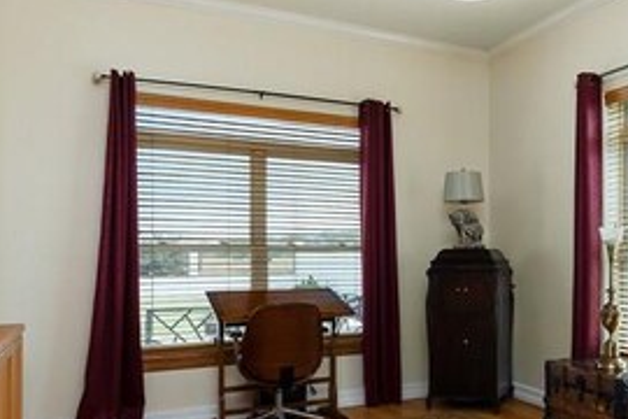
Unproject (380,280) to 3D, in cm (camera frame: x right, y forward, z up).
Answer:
(53, 489, -55)

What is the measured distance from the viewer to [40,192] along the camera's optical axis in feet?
15.0

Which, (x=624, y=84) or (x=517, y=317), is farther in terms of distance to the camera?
(x=517, y=317)

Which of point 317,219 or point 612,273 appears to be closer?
point 612,273

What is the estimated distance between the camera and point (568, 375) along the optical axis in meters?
3.53

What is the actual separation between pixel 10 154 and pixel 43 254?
2.06 ft

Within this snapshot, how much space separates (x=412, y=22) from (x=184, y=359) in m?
2.94

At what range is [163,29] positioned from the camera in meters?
4.82

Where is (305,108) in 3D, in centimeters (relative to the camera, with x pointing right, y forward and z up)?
(0, 504, 74)

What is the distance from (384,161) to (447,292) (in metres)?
1.12

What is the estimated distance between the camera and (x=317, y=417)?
14.2 feet

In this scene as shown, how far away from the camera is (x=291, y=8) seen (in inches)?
192

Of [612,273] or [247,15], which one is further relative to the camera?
[247,15]

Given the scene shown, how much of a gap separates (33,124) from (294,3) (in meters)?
1.82

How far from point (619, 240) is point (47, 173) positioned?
11.9 ft

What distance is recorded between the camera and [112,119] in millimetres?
4559

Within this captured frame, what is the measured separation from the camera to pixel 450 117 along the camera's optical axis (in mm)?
5335

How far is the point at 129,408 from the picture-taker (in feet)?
14.6

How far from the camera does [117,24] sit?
15.6ft

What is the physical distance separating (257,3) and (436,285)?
92.7 inches

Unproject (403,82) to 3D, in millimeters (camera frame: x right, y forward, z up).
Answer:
(759, 5254, 1015)
